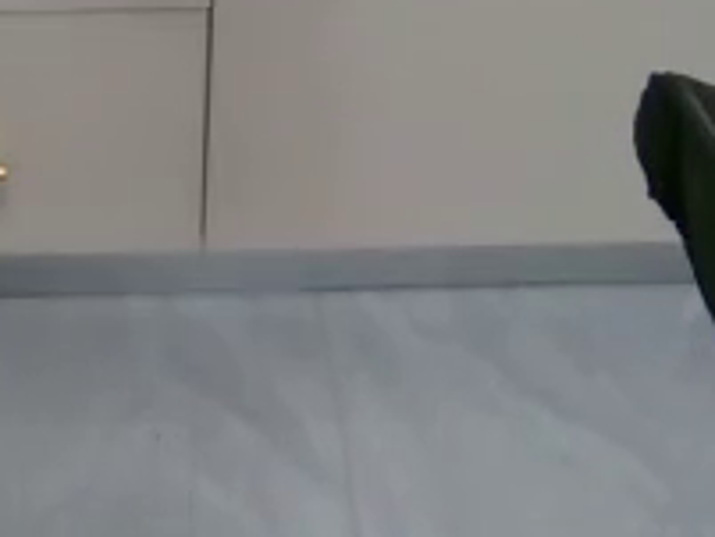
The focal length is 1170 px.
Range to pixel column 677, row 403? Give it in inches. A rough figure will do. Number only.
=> 39
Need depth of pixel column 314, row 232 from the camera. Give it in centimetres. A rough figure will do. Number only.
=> 92
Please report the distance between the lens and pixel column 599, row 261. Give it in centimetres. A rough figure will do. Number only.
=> 104
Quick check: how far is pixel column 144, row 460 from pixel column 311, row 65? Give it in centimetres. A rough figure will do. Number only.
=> 32
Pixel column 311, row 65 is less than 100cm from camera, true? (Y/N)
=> Y
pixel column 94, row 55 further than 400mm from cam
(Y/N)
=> Y
